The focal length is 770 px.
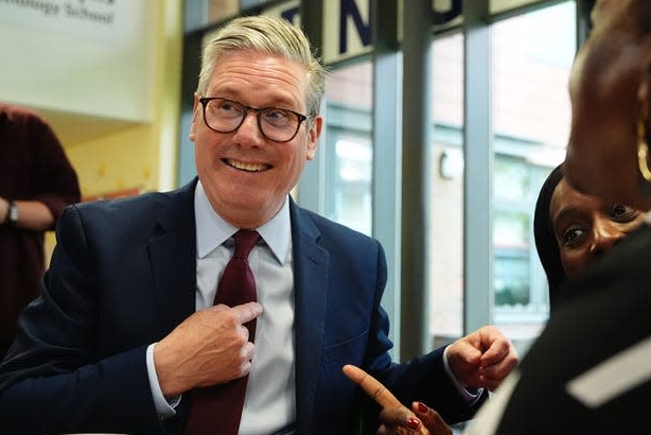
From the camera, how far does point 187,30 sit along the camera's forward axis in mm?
6302

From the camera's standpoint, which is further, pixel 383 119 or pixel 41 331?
pixel 383 119

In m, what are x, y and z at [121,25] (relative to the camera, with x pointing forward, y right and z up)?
(6.02, -1.60, 1.50)

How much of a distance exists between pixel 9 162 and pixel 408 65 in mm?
2432

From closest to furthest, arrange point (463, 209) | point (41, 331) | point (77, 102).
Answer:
point (41, 331) → point (463, 209) → point (77, 102)

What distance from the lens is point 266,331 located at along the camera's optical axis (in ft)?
5.16

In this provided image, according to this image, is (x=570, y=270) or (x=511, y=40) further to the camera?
(x=511, y=40)

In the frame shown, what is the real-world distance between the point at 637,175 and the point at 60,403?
106cm

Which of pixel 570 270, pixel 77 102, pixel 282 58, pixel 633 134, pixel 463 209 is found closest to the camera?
pixel 633 134

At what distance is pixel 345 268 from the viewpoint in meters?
1.74

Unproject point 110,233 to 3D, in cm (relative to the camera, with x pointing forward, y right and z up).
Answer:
(154, -43, -3)

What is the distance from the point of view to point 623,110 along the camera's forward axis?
0.55m

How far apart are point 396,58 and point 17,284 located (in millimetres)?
2935

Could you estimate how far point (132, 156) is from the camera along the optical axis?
251 inches

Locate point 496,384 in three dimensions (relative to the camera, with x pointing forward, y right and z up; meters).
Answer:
(1.44, 0.32, -0.31)

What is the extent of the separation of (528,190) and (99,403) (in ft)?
20.9

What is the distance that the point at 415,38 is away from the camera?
4291mm

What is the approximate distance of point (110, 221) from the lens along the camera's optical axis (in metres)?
1.56

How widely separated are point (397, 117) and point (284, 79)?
3.08 meters

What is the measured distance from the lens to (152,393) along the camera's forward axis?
129 cm

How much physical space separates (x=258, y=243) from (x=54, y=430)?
563 millimetres

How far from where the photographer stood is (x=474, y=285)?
410 cm

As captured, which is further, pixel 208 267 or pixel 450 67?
pixel 450 67
